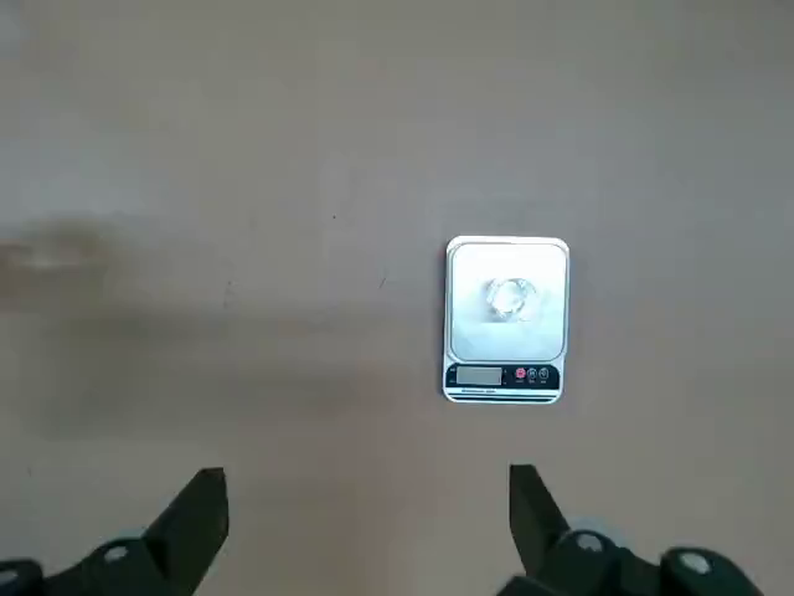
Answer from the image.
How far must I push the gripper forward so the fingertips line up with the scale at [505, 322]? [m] 0.412 meters forward.
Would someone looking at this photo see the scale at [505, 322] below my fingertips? No.
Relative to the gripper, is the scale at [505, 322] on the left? no
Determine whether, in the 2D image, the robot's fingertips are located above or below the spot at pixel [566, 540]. Above.
